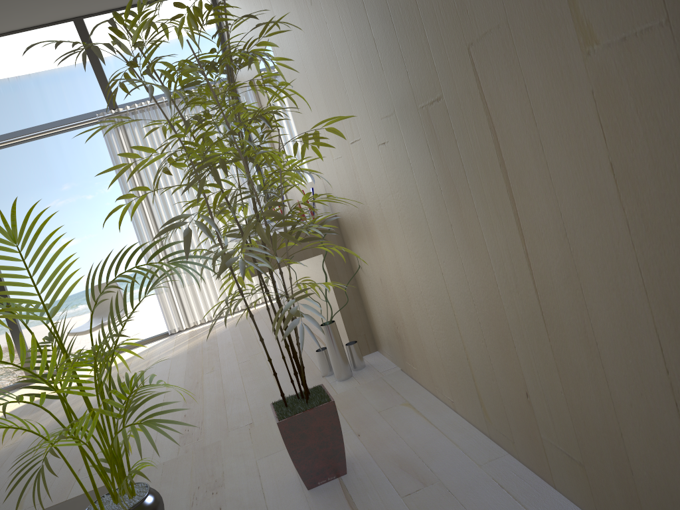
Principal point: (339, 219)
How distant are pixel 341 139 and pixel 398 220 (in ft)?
1.89

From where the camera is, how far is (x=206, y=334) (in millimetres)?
5021

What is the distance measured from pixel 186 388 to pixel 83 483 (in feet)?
3.29

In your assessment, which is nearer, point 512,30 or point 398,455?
point 512,30

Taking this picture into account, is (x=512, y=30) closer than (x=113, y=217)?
Yes

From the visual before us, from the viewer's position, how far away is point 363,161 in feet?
7.73

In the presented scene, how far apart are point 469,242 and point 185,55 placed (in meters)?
14.9

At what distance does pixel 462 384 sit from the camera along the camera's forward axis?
6.72 feet

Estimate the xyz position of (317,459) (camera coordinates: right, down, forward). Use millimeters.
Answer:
(-76, 794, 1950)

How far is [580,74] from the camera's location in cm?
100

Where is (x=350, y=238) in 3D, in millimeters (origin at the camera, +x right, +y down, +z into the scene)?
(55, 93, 2973)

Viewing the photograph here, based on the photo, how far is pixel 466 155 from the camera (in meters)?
1.49

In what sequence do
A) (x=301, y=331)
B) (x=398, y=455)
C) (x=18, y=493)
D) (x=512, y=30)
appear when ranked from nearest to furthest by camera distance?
(x=512, y=30)
(x=301, y=331)
(x=398, y=455)
(x=18, y=493)

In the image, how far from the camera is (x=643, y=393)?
43.3 inches

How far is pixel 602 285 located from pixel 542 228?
19 cm

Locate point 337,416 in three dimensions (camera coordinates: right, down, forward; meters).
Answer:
(-0.01, 0.65, 1.95)

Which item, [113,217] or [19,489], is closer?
[19,489]

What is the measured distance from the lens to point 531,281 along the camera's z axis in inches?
54.0

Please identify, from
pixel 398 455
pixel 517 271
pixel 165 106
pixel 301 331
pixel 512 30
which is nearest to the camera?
pixel 512 30

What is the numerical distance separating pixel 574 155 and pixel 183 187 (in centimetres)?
467

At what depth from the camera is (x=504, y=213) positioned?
54.9 inches

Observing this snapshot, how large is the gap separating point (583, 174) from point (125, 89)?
61.4 inches

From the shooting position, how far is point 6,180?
14.1 m
